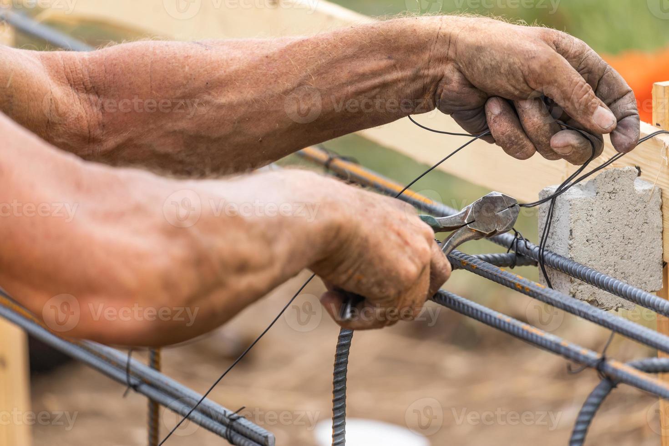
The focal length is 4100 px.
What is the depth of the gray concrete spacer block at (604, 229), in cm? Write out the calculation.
Edges: (611, 167), (611, 310)
Actual size: about 9.5 cm
Apparent size = 310 - 167 = 143 px
Depth = focal length * actual size / apparent size = 4100 * 9.5 / 143 = 272.4 cm
